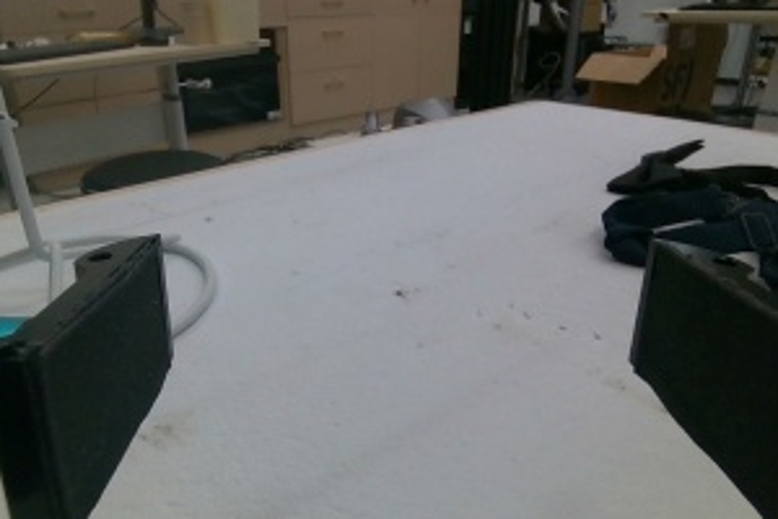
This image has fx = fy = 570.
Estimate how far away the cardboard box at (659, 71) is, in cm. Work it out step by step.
Real size ~ 56.6 cm
Endpoints: (579, 71), (717, 71)
Size in pixels = 717 - 579 = 138 px
Depth = focal length * real size / size in pixels = 570 * 56.6 / 138 = 233.8 cm
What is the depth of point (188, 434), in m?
0.190
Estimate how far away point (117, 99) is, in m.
1.908
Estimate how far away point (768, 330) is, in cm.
6.8
